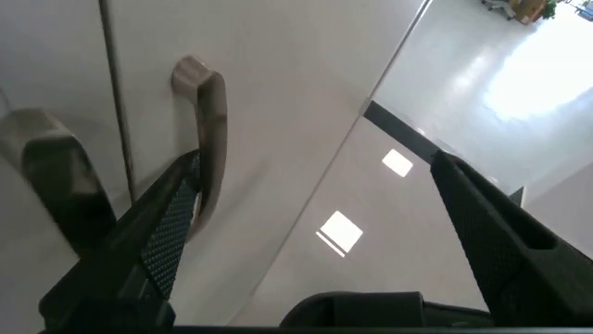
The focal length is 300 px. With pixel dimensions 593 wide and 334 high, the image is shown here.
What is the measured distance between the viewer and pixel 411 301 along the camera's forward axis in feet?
0.879
